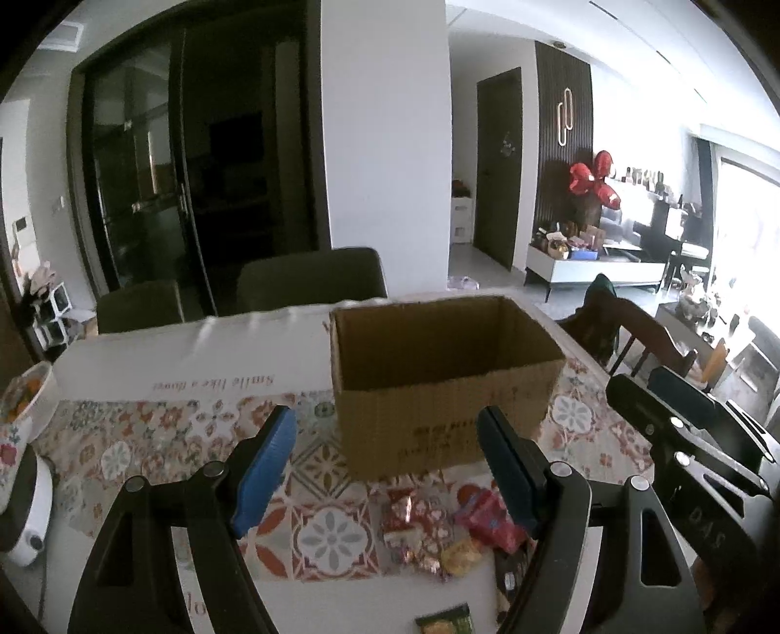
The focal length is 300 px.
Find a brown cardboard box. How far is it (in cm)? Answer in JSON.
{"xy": [415, 370], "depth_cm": 41.9}
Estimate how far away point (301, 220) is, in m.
1.43
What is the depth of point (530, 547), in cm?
22.3
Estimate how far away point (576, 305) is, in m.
2.17
